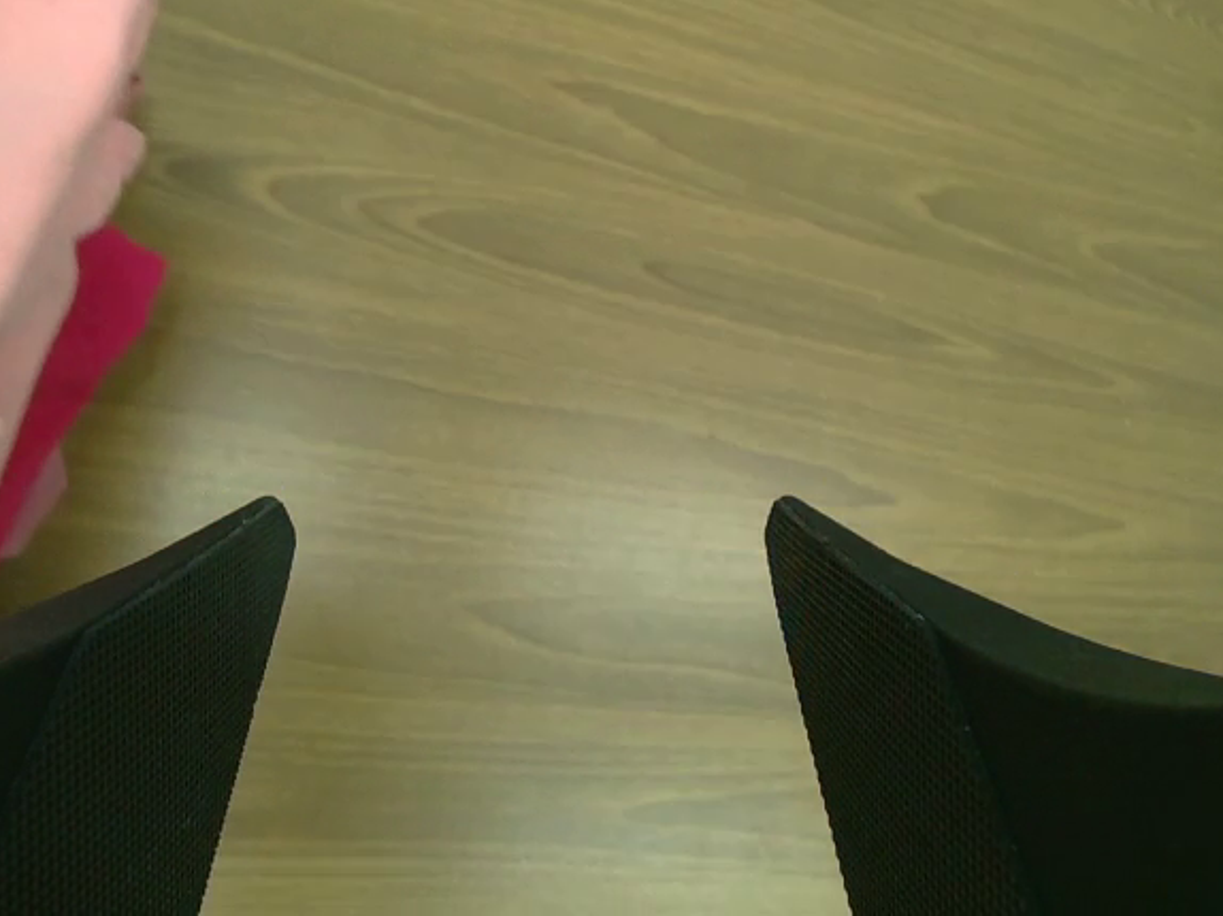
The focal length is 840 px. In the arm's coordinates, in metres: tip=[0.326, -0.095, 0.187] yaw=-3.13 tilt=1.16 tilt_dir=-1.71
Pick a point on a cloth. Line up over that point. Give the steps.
Cloth: pixel (7, 43)
Going straight down, the gripper lands at: (397, 578)
Offset right in the picture ≈ -0.114 m
Offset up in the picture ≈ 0.118 m
Picture right, in the arm's axes = (cos(yaw), sin(yaw)) = (cos(-3.13), sin(-3.13)) = (-1.000, -0.012)
Picture up, in the arm's axes = (-sin(yaw), cos(yaw)) = (0.012, -1.000)
Move = offset right * picture right + offset up * picture up = -0.114 * (-1.000, -0.012) + 0.118 * (0.012, -1.000) = (0.115, -0.117) m
Goal = tip + move = (0.326, -0.095) + (0.115, -0.117) = (0.441, -0.212) m
Length of the move = sqrt(0.115^2 + (-0.117)^2) = 0.164 m
Lined up before the move (within 0.02 m)? 0.164 >= 0.02, so no
